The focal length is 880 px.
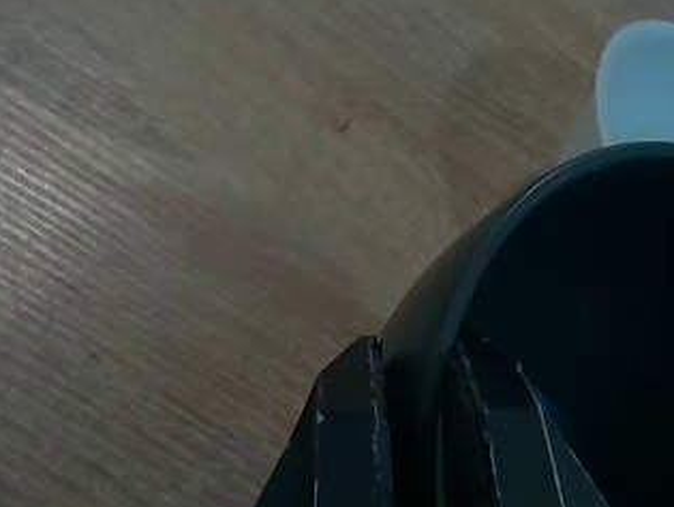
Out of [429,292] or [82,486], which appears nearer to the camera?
[429,292]

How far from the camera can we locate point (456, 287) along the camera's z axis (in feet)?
0.313

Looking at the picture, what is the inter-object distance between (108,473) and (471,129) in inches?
6.50

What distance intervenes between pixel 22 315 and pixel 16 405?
1.8cm

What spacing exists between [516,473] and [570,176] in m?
0.043

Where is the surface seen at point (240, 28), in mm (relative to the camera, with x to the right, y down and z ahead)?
(-27, -62, 243)

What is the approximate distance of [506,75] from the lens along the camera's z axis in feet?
1.007

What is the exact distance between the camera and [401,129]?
10.25 inches

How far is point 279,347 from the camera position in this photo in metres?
0.198

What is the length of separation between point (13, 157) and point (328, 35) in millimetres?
112

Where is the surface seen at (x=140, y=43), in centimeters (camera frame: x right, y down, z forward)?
(-4.9, -5.2, 22.0)

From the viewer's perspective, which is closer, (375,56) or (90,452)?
(90,452)

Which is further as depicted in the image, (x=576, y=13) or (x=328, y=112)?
(x=576, y=13)

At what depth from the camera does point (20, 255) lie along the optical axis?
17.5cm

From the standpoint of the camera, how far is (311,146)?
9.28 inches

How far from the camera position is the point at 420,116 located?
10.55 inches

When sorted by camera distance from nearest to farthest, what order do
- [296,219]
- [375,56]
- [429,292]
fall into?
1. [429,292]
2. [296,219]
3. [375,56]

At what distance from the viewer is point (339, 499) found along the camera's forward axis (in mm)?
74

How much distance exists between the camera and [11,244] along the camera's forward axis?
0.573 ft

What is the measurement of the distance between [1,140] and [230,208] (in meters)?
0.053

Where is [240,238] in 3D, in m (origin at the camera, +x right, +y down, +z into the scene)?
(-0.023, -0.003, 0.207)

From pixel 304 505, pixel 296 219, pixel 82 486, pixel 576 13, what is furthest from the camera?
pixel 576 13

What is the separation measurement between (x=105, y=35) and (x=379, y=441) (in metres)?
0.163
